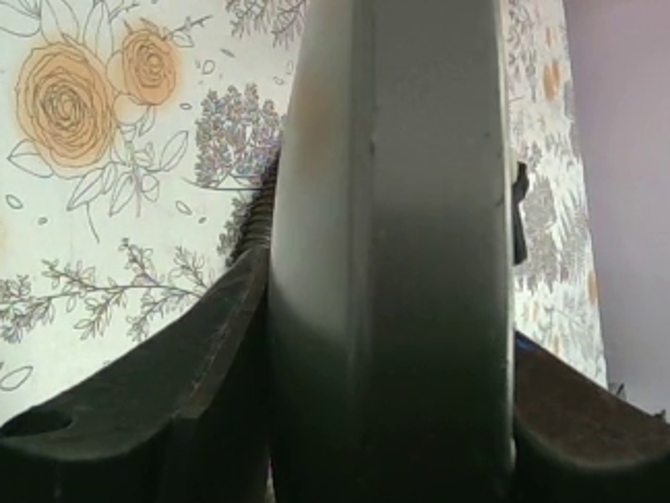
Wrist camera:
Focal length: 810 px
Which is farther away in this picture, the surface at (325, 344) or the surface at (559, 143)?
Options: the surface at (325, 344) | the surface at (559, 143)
the surface at (559, 143)
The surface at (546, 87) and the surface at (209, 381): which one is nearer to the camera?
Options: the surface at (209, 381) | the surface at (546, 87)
the surface at (209, 381)
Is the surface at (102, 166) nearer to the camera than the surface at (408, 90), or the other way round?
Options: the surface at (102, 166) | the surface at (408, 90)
the surface at (408, 90)
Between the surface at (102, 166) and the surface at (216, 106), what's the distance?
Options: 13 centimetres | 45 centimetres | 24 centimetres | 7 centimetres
7 centimetres
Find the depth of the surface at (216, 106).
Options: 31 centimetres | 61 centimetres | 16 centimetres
31 centimetres
